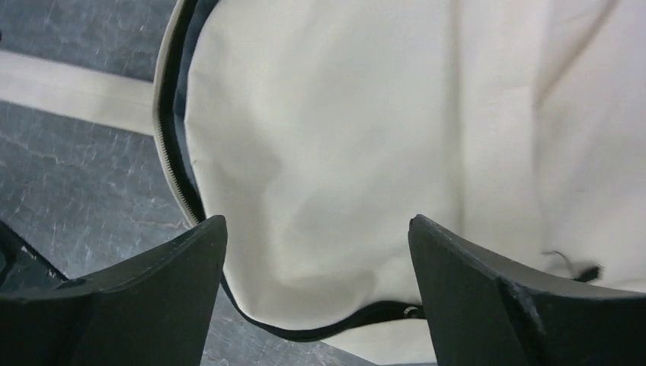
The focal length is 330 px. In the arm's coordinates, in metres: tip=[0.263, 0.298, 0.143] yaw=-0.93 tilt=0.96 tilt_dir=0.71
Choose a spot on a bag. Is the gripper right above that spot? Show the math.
Bag: at (359, 113)
Where the gripper would land: (328, 217)
Offset right in the picture ≈ 0.021 m
Offset up in the picture ≈ 0.064 m
Picture right, in the arm's axes = (cos(yaw), sin(yaw)) = (cos(-0.93), sin(-0.93)) = (0.598, -0.802)
Picture up, in the arm's axes = (-sin(yaw), cos(yaw)) = (0.802, 0.598)
Move = offset right * picture right + offset up * picture up = 0.021 * (0.598, -0.802) + 0.064 * (0.802, 0.598) = (0.064, 0.021) m
New position = tip + move = (0.263, 0.298) + (0.064, 0.021) = (0.327, 0.319) m
Length of the move = sqrt(0.064^2 + 0.021^2) = 0.067 m
Lined up (within 0.02 m)? 0.067 >= 0.02, so no
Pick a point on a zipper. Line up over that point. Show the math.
Zipper: at (382, 312)
Where the gripper would land: (328, 217)
Offset right in the picture ≈ 0.036 m
Offset up in the picture ≈ -0.067 m
Picture right, in the arm's axes = (cos(yaw), sin(yaw)) = (cos(-0.93), sin(-0.93)) = (0.598, -0.802)
Picture up, in the arm's axes = (-sin(yaw), cos(yaw)) = (0.802, 0.598)
Move = offset right * picture right + offset up * picture up = 0.036 * (0.598, -0.802) + (-0.067) * (0.802, 0.598) = (-0.032, -0.069) m
New position = tip + move = (0.263, 0.298) + (-0.032, -0.069) = (0.231, 0.229) m
Length of the move = sqrt((-0.032)^2 + (-0.069)^2) = 0.076 m
Lined up before moving (within 0.02 m)? 0.076 >= 0.02, so no
